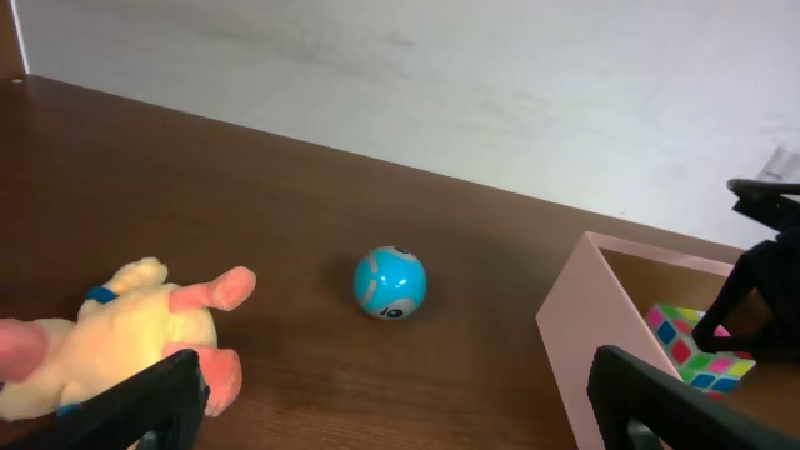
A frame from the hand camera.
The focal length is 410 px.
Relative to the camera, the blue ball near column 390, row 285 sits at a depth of 31.0 centimeters.
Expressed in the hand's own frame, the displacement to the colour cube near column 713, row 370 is 25.5 centimeters right, 17.9 centimeters down and 17.3 centimeters forward.
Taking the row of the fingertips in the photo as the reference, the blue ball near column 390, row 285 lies above it.
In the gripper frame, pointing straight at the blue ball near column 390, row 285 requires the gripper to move down.
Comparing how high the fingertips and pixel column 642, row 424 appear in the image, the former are higher.
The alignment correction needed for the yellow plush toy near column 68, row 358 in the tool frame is 18.0 centimeters left and 8.7 centimeters down.
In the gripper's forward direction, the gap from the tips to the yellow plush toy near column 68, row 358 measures 9.2 centimeters.
